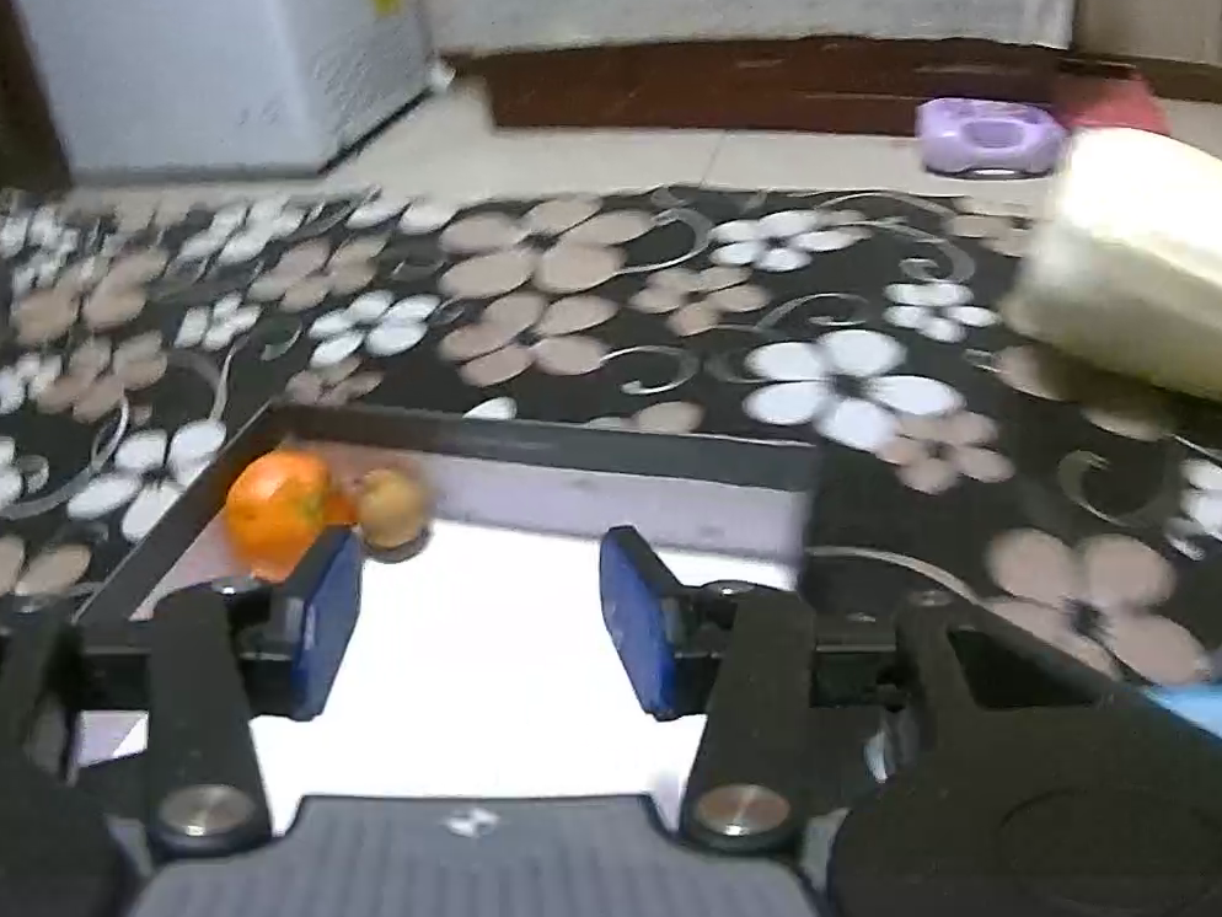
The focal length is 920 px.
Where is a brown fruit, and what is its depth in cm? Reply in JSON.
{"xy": [394, 503], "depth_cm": 27.6}
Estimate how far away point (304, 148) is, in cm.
186.5
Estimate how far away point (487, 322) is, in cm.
39.7
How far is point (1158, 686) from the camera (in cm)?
17.6
